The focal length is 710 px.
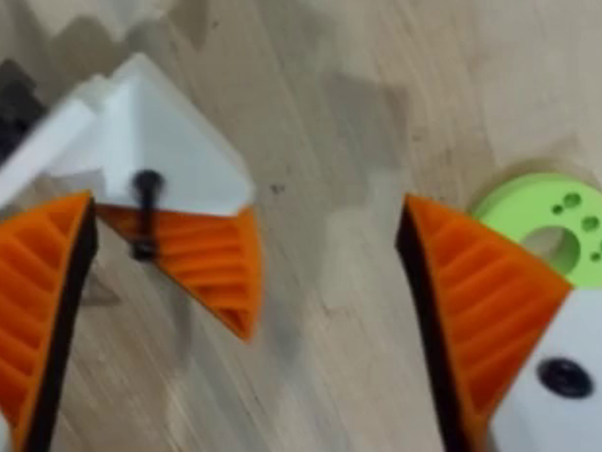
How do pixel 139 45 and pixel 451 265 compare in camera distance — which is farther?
pixel 139 45

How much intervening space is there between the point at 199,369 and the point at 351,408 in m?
0.102

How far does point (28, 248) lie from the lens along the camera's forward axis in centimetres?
15.4

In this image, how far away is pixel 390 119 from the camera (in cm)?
39.1

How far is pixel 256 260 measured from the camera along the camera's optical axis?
0.231 metres

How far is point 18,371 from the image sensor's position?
12.2 cm

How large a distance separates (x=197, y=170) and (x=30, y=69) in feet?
0.633

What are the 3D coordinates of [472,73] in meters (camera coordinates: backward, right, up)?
(-0.387, 0.090, 0.082)

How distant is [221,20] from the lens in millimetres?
356

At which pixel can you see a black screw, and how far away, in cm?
(150, 215), 20.7 cm

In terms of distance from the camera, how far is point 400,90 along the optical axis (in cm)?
38.5

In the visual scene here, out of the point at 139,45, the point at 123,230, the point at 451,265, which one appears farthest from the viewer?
the point at 139,45

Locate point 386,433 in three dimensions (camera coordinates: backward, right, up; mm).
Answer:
(-482, 55, -136)

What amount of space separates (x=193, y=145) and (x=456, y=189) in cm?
24.2

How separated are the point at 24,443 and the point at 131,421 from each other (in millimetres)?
360

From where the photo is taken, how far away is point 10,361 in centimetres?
12.4

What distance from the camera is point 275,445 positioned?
0.474m

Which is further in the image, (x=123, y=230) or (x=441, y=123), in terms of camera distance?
(x=441, y=123)

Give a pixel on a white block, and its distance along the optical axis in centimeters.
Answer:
(154, 137), 20.0 centimeters
